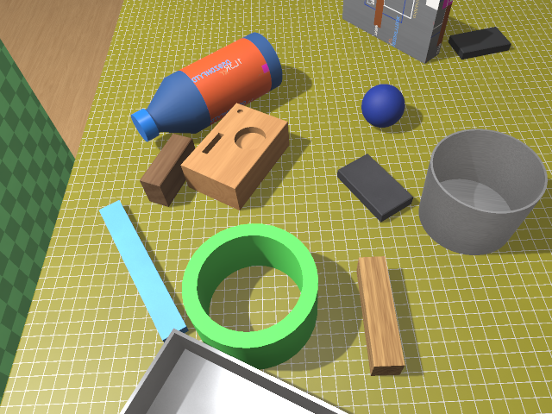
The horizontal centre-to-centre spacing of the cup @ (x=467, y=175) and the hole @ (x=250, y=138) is 20 centimeters.
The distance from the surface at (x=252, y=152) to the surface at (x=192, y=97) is 8 centimeters.
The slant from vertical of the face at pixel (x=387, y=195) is 90 degrees.
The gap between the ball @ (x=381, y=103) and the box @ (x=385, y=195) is 4 centimeters.
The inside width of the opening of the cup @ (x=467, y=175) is 8 centimeters.
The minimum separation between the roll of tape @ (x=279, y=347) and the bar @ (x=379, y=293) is 3 centimeters.
